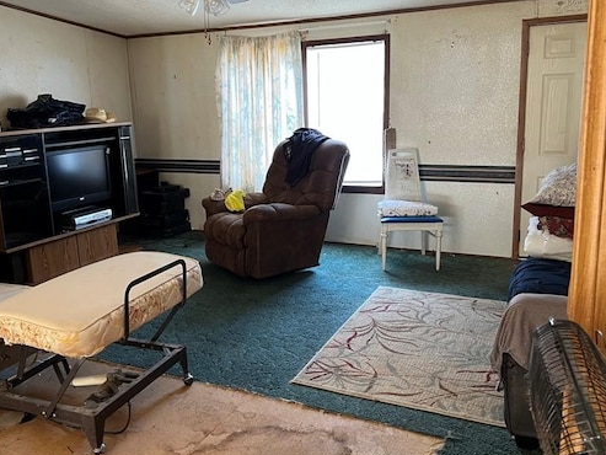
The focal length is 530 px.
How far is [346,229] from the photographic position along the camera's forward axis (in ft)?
17.5

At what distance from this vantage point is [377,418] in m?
2.38

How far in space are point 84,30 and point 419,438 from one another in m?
4.83

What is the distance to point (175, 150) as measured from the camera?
5.92 m

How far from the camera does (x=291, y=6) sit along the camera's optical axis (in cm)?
448

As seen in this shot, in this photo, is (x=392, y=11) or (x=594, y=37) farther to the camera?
(x=392, y=11)

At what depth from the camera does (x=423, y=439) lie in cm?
223

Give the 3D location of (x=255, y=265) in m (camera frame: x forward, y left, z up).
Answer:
(4.06, 0.37, -0.28)

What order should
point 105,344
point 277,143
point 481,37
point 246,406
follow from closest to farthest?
point 105,344 → point 246,406 → point 481,37 → point 277,143

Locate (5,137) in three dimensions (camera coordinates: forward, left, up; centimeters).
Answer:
(375, 218, 66)

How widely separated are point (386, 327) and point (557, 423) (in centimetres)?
249

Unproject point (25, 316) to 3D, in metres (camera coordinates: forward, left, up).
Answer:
(1.96, 1.05, -0.34)

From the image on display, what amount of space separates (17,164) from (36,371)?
2029 mm

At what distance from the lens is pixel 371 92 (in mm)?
5012

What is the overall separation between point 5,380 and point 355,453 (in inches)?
62.5

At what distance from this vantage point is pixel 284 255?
4.19 meters

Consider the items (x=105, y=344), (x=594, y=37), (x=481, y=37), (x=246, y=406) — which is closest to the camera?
(x=594, y=37)

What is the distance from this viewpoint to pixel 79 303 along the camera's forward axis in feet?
6.76

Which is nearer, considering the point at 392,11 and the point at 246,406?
the point at 246,406

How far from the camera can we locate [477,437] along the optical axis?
224 cm

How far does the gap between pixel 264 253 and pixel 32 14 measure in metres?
2.97

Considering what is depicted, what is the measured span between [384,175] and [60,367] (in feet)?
10.7

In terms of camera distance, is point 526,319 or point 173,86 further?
point 173,86
